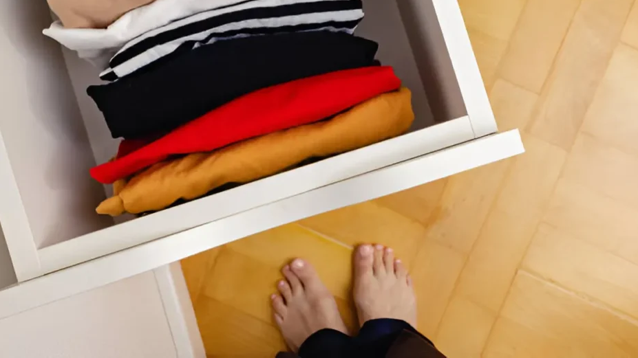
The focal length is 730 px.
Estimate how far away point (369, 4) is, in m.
0.93
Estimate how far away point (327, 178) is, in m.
0.67
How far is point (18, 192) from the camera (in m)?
0.69
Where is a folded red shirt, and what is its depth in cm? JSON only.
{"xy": [256, 117], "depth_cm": 68.4}
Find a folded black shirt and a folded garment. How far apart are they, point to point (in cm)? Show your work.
Folded black shirt: pixel (220, 77), depth ≈ 70.3 cm
Folded garment: pixel (262, 155), depth ≈ 69.2 cm
Difference in the image plane ≈ 8.5 cm
Depth difference = 70.3 - 69.2 = 1.1 cm
Distance = sqrt(difference in the image plane^2 + depth difference^2) = sqrt(8.5^2 + 1.1^2) = 8.6 cm
